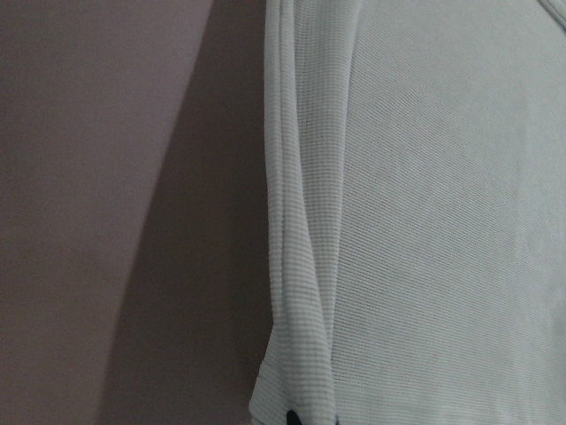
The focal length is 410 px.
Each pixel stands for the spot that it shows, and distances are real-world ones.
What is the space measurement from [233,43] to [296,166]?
82mm

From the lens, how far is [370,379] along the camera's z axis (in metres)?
0.24

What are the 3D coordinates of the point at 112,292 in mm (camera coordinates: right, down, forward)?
(-71, 32, 172)

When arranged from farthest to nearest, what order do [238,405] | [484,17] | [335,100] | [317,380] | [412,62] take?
[484,17]
[412,62]
[335,100]
[238,405]
[317,380]

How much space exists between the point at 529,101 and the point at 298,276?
32.5 cm

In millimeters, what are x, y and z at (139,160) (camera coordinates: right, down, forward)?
(-63, -24, 181)

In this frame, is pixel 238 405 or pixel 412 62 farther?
pixel 412 62

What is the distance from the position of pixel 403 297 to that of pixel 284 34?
172mm

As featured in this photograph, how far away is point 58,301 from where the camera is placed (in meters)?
0.16

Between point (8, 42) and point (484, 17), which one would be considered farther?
point (484, 17)

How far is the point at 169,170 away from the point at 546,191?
1.114 feet

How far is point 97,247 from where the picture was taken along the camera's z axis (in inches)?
6.68

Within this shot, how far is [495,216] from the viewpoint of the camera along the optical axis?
0.32 meters

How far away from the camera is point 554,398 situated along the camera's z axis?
0.35 metres

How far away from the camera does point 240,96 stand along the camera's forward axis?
0.690ft

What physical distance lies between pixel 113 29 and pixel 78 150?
0.06 meters

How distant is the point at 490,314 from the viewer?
31.1 cm

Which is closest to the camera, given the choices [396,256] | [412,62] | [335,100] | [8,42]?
[8,42]

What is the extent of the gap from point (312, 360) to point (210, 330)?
0.07 metres

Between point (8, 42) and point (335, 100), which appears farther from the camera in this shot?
point (335, 100)

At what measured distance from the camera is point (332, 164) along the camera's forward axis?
0.676ft

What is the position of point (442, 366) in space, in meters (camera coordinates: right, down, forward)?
(0.107, 0.102, 0.276)

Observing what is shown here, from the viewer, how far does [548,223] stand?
1.205 ft
